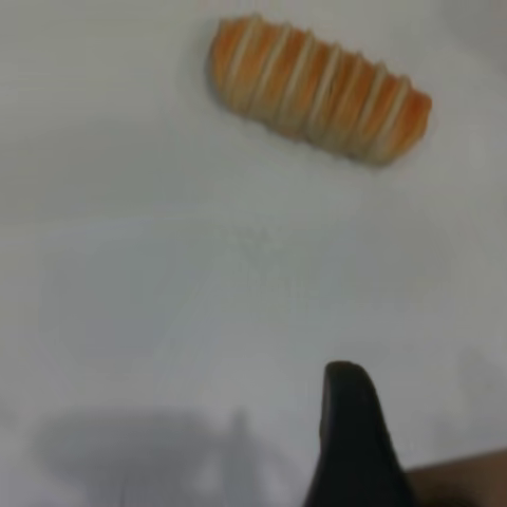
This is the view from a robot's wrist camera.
Determine the physical width of the bread near x=313, y=90. Use centimetres. No need to be exact. Return JSON.
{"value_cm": 6}
The length of the bread near x=313, y=90 is what, in centimetres? No need to be exact. Return JSON.
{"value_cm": 13}
